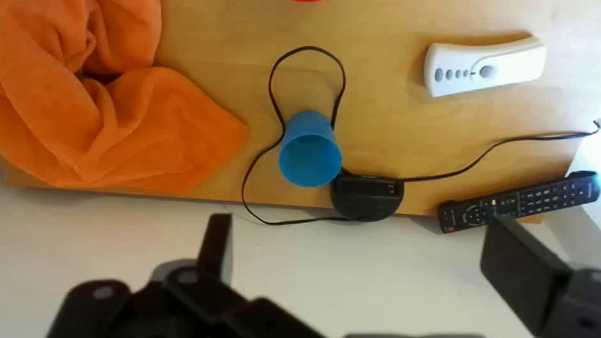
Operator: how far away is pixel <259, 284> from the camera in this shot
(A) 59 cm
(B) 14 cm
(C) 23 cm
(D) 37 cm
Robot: (A)
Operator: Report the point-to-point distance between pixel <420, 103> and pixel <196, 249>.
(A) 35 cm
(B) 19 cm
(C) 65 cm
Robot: (A)
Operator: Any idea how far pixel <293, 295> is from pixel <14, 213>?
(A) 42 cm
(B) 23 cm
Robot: (A)
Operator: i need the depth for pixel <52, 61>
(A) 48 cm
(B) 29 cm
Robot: (A)
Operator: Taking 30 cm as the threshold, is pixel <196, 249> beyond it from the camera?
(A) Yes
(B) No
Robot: (A)
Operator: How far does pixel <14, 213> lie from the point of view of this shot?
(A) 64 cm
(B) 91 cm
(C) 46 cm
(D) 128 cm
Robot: (A)
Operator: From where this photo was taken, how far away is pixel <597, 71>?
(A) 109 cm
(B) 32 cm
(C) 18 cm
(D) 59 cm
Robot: (D)
